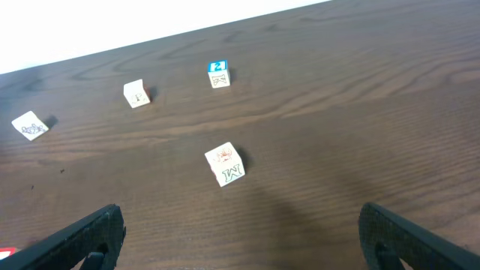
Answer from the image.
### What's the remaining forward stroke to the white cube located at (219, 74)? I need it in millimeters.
304

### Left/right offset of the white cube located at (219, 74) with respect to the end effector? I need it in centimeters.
left by 3.0

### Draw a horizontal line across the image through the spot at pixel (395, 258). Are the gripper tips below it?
no

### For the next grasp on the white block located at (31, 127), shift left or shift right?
left

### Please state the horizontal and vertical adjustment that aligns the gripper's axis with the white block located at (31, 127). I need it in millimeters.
left by 321, then down by 74

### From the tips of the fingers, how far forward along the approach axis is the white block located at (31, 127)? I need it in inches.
10.6

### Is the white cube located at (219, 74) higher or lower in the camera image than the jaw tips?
higher

